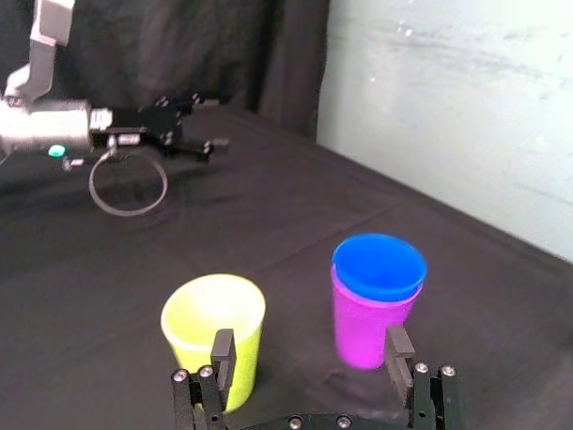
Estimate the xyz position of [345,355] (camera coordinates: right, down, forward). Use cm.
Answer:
(4.7, 11.2, 29.1)

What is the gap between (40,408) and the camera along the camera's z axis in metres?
0.259

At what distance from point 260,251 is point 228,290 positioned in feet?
0.537

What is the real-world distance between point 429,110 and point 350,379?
2.180ft

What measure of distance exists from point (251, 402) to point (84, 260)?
0.251 meters

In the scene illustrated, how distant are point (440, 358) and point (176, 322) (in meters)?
0.214

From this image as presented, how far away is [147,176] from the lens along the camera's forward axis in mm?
575

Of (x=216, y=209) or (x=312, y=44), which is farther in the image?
(x=312, y=44)

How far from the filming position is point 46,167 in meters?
0.593

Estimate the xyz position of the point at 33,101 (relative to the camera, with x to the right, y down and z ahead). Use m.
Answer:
(-0.255, -0.114, 0.372)

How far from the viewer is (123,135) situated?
0.407 meters

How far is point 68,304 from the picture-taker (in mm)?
344

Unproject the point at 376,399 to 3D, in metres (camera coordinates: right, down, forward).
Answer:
(0.066, 0.136, 0.268)

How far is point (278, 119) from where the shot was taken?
3.219ft

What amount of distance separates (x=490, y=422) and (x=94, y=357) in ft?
0.999

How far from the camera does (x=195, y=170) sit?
597 millimetres

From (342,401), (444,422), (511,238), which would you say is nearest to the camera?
(444,422)

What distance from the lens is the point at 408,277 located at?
0.901 ft

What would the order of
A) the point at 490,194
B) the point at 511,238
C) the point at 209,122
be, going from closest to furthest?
the point at 511,238, the point at 490,194, the point at 209,122

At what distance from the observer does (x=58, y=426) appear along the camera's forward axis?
248 millimetres

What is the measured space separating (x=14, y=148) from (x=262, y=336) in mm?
317

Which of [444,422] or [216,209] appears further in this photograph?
[216,209]

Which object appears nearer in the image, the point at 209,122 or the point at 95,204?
the point at 95,204
